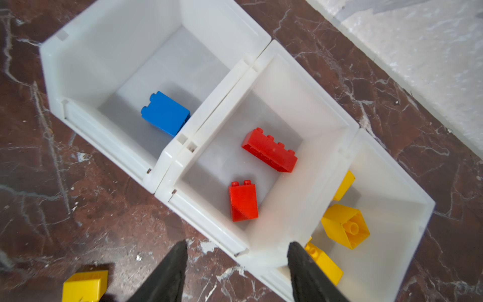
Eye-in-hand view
Operator: Suppose the long red brick at (269, 150) leans over sideways onto the single blue brick at (164, 113). Which side of the long red brick at (269, 150) should be propped, left or right, camera's view?
Robot: left
Operator: With image rows numbered from the top starting at zero, is the row number of the sloped red brick at (243, 199) larger than that of the single blue brick at (164, 113)?
Robot: yes
Operator: Would a robot be mistaken if it reported that the single blue brick at (164, 113) appears right of the long red brick at (269, 150) in the camera image?
Robot: yes
